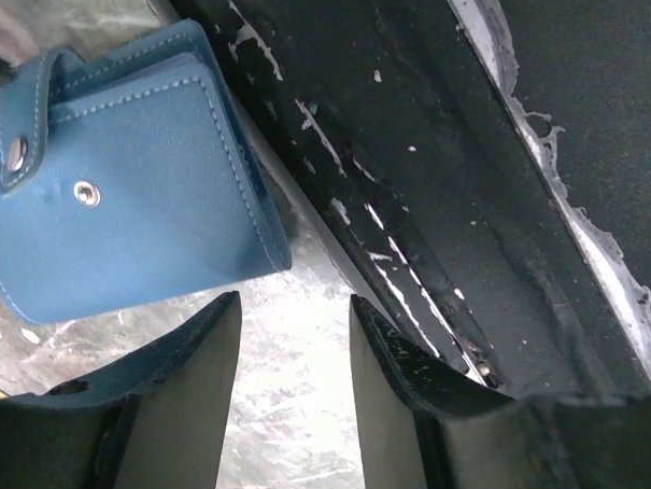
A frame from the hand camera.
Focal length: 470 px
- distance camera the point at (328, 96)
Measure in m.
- approx. 0.144 m
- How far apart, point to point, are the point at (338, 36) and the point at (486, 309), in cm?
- approx. 10.3 cm
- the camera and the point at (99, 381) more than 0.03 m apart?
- yes
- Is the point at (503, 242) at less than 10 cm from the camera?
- no
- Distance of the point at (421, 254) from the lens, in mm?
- approx. 160 mm
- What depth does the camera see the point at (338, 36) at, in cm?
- approx. 13.7 cm
